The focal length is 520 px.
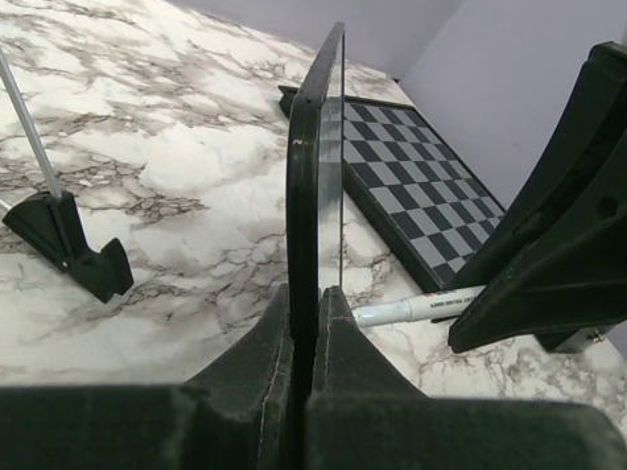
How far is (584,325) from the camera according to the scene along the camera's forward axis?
0.706ft

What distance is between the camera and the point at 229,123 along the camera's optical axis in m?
0.514

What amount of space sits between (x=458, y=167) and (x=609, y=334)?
1.118 feet

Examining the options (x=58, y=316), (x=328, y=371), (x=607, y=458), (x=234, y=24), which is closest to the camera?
(x=607, y=458)

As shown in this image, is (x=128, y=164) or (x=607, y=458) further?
(x=128, y=164)

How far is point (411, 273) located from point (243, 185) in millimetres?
187

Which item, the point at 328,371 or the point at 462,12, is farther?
the point at 462,12

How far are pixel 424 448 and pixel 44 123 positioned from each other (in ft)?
1.325

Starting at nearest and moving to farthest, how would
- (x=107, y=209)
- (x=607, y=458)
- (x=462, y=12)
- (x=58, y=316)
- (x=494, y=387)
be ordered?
(x=607, y=458) < (x=58, y=316) < (x=107, y=209) < (x=494, y=387) < (x=462, y=12)

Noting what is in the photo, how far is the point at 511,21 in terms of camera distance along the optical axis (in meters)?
0.832

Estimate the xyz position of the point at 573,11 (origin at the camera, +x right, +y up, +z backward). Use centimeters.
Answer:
(39.6, 34.1, -76.4)

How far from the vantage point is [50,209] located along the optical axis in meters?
0.281

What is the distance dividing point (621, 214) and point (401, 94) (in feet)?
2.544

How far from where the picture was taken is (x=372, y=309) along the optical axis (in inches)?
7.66

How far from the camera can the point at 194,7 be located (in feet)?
2.137

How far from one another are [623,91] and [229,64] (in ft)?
1.613

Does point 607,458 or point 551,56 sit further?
point 551,56

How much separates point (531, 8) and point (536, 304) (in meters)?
0.758

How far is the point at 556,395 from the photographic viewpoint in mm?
525

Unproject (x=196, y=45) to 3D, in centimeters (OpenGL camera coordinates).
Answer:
(-13.2, 21.3, -58.4)

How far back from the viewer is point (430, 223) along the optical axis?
0.571 m

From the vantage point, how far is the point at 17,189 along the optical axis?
0.321 m

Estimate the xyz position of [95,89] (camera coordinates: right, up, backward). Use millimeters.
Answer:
(-179, 120, -430)
